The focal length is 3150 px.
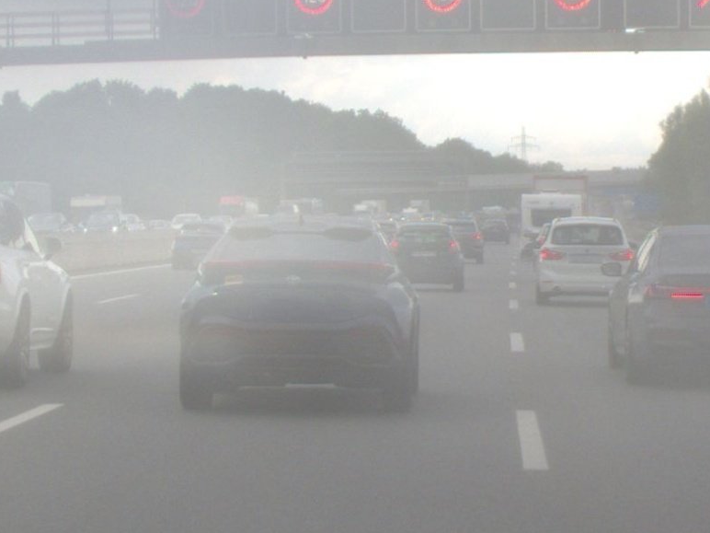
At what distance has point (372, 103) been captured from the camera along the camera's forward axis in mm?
22837

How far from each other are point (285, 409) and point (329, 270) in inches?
41.3

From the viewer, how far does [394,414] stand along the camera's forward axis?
22.9m

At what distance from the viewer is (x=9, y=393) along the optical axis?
25.6 metres

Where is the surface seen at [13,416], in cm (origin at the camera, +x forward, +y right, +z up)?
(2481, -269, -118)

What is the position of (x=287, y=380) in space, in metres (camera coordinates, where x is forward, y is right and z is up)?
(22.87, -0.49, -0.82)

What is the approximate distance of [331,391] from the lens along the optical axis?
22822 millimetres

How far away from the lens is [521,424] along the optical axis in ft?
78.2

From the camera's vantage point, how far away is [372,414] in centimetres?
2291

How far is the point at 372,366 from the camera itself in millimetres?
22903

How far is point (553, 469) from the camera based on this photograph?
1965cm

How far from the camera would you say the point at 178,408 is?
2285 cm

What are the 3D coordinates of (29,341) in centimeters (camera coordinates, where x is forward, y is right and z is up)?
(2647, -273, -63)
